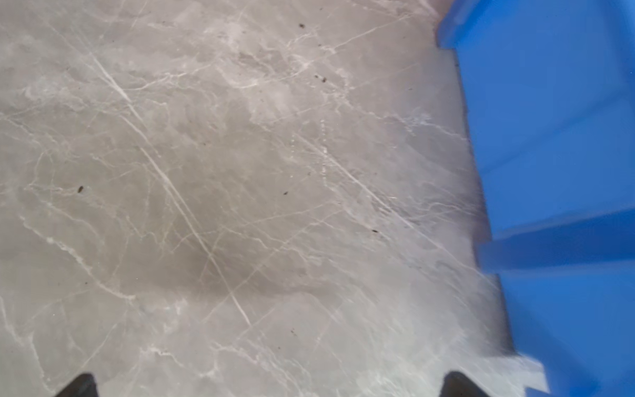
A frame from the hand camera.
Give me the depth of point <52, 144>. 19.4 cm
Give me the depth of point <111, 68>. 21.0 cm
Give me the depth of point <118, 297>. 18.3 cm
